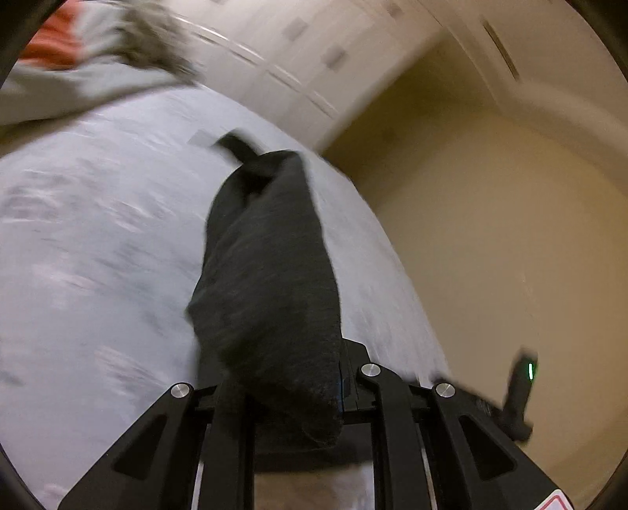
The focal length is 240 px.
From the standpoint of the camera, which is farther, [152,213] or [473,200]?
[473,200]

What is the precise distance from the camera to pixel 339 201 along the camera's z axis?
0.993 m

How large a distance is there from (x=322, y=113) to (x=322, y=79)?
0.331 meters

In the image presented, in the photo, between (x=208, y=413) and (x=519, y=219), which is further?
(x=519, y=219)

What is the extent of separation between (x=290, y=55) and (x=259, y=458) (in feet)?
7.476

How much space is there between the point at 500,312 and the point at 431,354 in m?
1.287

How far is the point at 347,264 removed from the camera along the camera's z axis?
62.2 cm

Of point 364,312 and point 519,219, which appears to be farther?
point 519,219

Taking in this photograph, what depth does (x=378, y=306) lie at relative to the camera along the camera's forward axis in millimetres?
579

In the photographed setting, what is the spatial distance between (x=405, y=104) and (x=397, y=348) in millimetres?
4305

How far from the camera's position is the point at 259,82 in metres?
1.583

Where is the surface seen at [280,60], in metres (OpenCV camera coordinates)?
(-0.294, -1.658, 1.466)

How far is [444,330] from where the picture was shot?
1.733 m

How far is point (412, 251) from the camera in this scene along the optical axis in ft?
7.723

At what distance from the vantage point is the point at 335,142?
384.5 cm

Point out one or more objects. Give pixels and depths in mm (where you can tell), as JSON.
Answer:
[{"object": "pants", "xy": [271, 275]}, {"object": "beige floor", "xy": [491, 235], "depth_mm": 1652}]

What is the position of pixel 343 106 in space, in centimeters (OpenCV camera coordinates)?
(23.6, -136.2, 179.9)

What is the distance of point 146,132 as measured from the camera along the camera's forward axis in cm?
40.9
